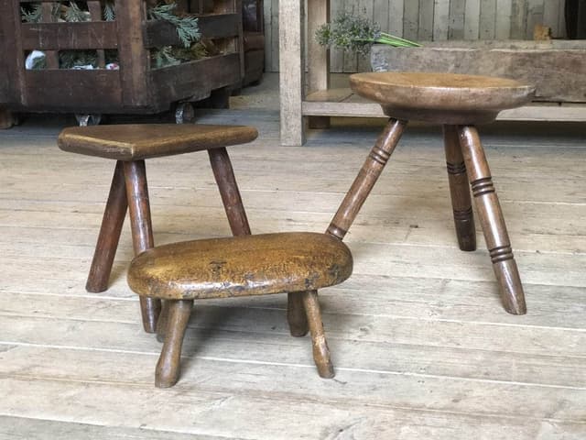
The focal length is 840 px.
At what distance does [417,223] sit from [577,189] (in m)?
0.66

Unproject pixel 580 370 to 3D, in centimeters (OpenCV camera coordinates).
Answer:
(47, 24, 137)

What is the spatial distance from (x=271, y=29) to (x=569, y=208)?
412cm

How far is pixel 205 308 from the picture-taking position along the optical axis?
1.65 metres

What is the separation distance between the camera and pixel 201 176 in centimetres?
284

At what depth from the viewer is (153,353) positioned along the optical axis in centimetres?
145

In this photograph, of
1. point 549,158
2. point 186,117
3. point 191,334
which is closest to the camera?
point 191,334

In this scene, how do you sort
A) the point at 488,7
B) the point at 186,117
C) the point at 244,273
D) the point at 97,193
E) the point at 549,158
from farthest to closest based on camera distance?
the point at 488,7
the point at 186,117
the point at 549,158
the point at 97,193
the point at 244,273

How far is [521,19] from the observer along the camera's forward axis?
232 inches

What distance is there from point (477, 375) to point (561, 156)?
1.96 metres

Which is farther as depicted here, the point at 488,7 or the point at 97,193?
the point at 488,7

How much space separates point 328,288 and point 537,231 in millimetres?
704

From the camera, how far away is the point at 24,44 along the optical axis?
11.3 ft

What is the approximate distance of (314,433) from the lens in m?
1.17

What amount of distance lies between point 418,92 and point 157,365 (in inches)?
26.7

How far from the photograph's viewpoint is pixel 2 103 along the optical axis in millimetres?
3561

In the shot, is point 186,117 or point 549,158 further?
point 186,117

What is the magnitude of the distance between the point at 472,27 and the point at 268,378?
5089 millimetres

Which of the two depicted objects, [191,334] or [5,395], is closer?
[5,395]

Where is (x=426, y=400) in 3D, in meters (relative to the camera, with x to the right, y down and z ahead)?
(0.20, 0.27, 1.27)

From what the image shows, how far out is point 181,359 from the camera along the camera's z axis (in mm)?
1416

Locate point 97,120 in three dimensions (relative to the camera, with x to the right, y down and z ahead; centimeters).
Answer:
(-83, -42, 359)

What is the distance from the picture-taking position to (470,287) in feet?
5.80
